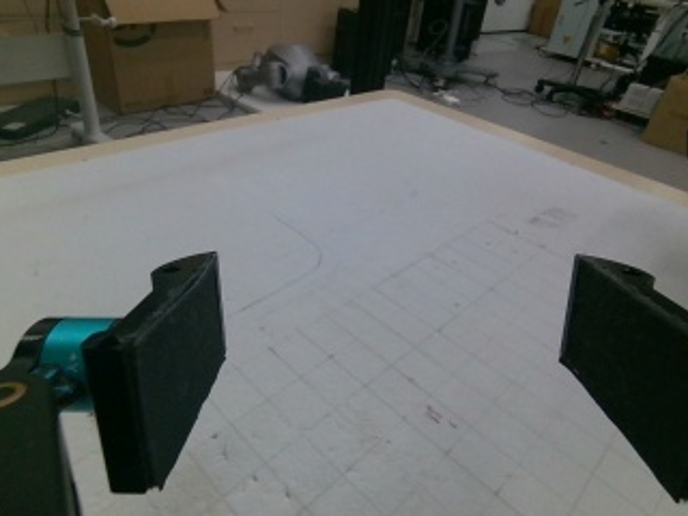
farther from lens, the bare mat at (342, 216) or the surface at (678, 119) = the surface at (678, 119)
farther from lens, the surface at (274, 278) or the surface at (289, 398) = the surface at (274, 278)
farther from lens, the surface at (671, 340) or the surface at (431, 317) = the surface at (431, 317)
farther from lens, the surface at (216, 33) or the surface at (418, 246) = the surface at (216, 33)
